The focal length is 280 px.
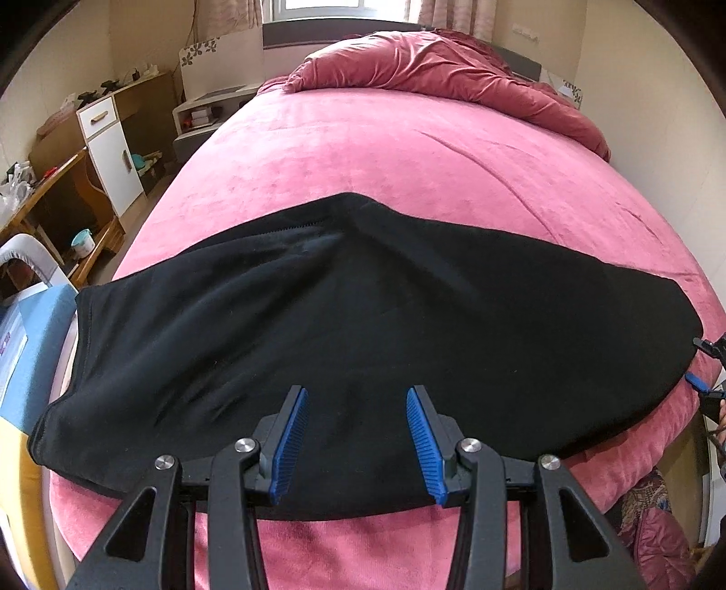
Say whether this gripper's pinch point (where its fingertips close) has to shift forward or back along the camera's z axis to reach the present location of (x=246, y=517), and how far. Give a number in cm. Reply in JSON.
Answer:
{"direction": "back", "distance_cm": 8.2}

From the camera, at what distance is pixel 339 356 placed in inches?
6.90

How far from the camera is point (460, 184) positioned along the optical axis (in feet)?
1.09

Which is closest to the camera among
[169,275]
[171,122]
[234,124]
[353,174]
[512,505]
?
[512,505]

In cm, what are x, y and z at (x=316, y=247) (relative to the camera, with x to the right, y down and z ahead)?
(-3.3, -5.5, 22.0)

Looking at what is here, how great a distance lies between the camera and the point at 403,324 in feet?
0.64

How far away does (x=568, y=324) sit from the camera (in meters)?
0.20

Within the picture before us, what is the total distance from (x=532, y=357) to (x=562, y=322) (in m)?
0.06

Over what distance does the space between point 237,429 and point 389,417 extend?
0.294 feet

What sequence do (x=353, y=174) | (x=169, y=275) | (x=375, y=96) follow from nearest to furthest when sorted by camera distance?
(x=169, y=275) < (x=353, y=174) < (x=375, y=96)

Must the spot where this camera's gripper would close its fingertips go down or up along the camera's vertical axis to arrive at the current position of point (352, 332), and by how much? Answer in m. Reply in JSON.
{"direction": "up", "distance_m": 0.024}

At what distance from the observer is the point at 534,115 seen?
80.5cm

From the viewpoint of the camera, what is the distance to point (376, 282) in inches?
8.37

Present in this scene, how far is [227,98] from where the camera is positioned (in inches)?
44.15

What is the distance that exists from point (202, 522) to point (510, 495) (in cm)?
15.8

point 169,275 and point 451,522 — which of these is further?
point 169,275

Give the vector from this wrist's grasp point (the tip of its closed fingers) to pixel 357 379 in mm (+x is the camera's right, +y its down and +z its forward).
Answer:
(1, 4, 37)

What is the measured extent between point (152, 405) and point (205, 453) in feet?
0.16

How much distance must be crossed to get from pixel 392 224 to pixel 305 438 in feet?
0.62

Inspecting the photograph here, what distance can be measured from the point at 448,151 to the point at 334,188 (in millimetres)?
255

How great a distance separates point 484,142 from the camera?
488 millimetres

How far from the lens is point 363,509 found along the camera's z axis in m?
0.13

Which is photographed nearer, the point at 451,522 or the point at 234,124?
the point at 451,522

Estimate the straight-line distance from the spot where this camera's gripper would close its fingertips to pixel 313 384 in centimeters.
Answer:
4.1

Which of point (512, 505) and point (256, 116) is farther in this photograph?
point (256, 116)

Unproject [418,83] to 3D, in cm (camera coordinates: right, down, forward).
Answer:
(23.7, -89.6, 78.3)

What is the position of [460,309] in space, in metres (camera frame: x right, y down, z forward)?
(0.078, -0.004, 0.201)
